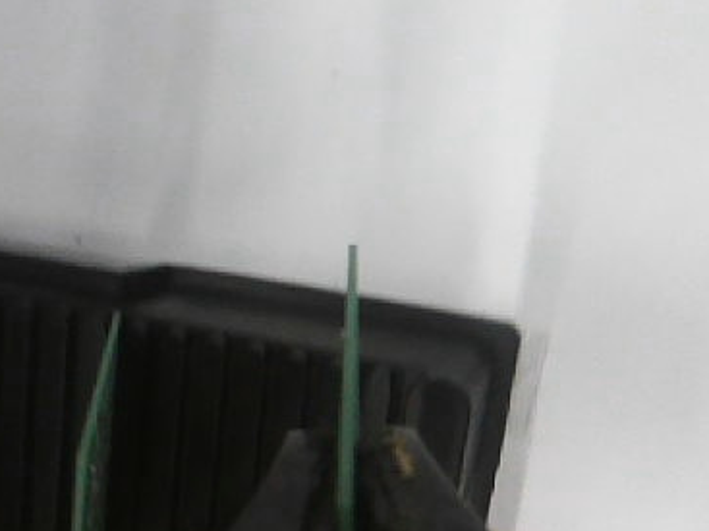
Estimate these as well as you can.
1. Give an estimate of the distance between the spot at pixel (64, 497) and the spot at pixel (18, 60). (Unit: millimeters) Digits only.
115
2. Looking at this photo, what's the depth of the spot at pixel (64, 497), in millimeters? Digits only.
222
3. What's nearer the camera in this picture, the spot at pixel (387, 501) or the spot at pixel (524, 530)?
spot at pixel (387, 501)
4. Say whether the spot at pixel (35, 10) is located less than 450mm from the camera that shot this. Answer yes or no.
Yes
5. Give me the range from the camera to the spot at pixel (18, 60). (Unit: millimeters) Digits only.
253
6. How far from the camera would you say the spot at pixel (6, 74) is, in millimeters? Digits only.
254
7. need distance the spot at pixel (6, 74) to the spot at pixel (524, 530)
(Unit: millimeters) Digits only.
179
